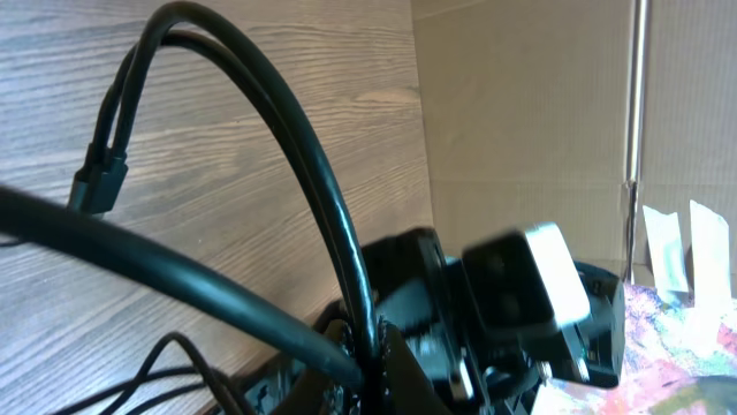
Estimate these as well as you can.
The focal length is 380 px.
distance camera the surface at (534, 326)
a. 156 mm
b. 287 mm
a. 156 mm
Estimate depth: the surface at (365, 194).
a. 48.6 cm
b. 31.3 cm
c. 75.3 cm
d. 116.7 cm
c. 75.3 cm
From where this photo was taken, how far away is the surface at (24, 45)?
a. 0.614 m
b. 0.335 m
b. 0.335 m
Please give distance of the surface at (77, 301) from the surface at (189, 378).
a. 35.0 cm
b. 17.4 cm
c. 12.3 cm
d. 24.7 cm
b. 17.4 cm
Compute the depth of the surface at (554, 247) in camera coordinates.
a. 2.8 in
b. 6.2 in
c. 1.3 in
b. 6.2 in
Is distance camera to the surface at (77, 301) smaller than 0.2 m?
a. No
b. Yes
a. No
